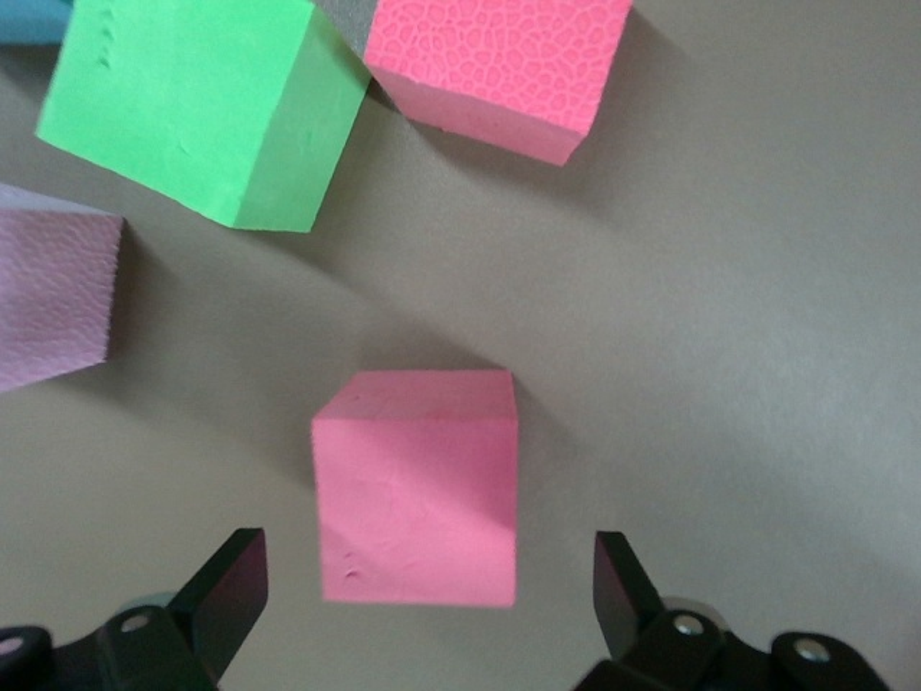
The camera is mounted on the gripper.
Reading the image from its top edge downward, does the red block seen at (418,487) come after the green block seen at (189,108)? yes
Pulling the green block seen at (189,108) to centre it in the picture: is the leading edge its right or left side? right
Seen through the back of a slide of this image, which side holds the green block seen at (189,108), left or right? right
